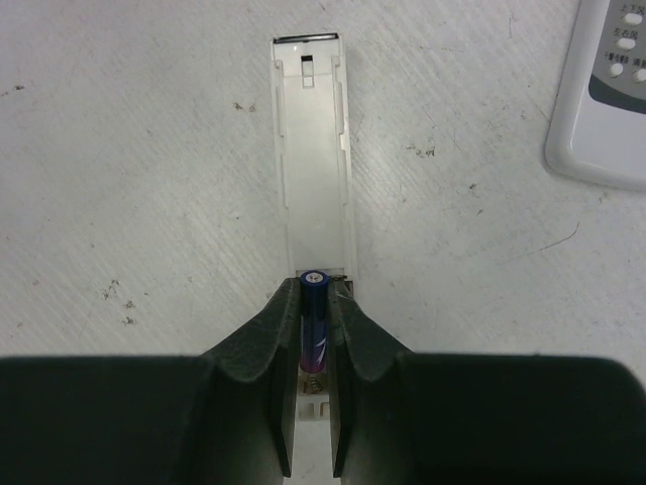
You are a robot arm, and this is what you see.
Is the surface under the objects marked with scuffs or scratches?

Yes, the pale surface has several dark scuffs and scratches.

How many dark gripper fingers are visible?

Two

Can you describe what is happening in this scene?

A gripper with two dark fingers is holding a small dark blue and purple cylinder that looks like a battery, above a slim white plastic device. The device lies on a pale, scuffed surface. Part of another white device with buttons shows at the upper right.

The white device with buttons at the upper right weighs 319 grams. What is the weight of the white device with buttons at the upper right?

319 grams

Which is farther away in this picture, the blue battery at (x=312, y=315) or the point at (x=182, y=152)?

the point at (x=182, y=152)

